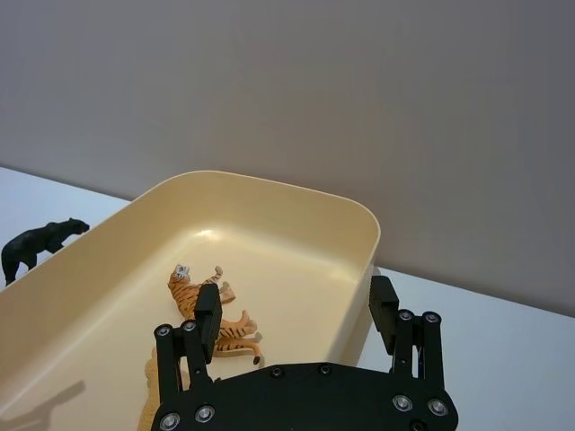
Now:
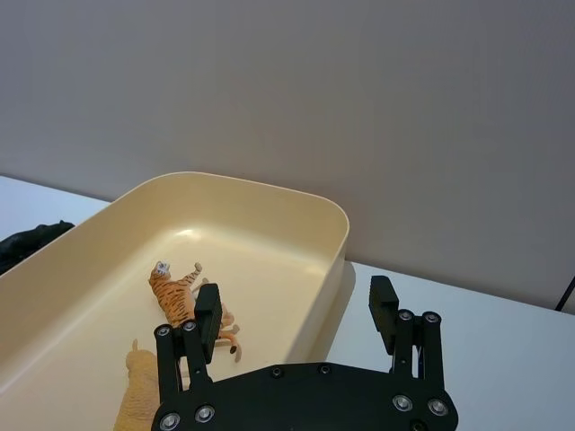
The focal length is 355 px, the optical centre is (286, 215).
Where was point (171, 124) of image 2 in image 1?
[190, 121]
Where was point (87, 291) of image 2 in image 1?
[105, 295]
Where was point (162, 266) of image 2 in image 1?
[181, 269]
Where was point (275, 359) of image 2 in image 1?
hidden
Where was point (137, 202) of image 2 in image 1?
[156, 202]
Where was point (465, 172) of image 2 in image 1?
[511, 174]
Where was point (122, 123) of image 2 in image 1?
[140, 120]
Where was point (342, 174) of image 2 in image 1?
[372, 175]
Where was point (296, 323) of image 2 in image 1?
[322, 333]
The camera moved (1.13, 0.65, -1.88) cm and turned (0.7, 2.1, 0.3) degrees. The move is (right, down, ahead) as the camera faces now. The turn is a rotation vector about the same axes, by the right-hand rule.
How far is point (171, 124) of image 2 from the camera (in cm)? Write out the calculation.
Match in image 1: (190, 121)
Lens distortion: small
Corrected for the turn = (190, 121) rotated by (-0.7, -2.1, -0.3) degrees = (176, 125)
Parallax in x = 176 − 171 = 5 px, too small to triangulate
Depth ≈ 38.8 cm
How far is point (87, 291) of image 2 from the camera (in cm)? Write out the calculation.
Match in image 1: (105, 295)
Lens distortion: small
Corrected for the turn = (105, 295) rotated by (-0.7, -2.1, -0.3) degrees = (88, 302)
Parallax in y = 302 − 291 = 11 px
Pixels from centre = 302 − 215 = 87 px
Depth = (focal length × move down − pixels from centre × move ahead) / parallax = (355 × 0.65 − 87 × (-1.88)) / 11 = (230.75 − (-163.56)) / 11 = 394.31 / 11 = 35.8 cm
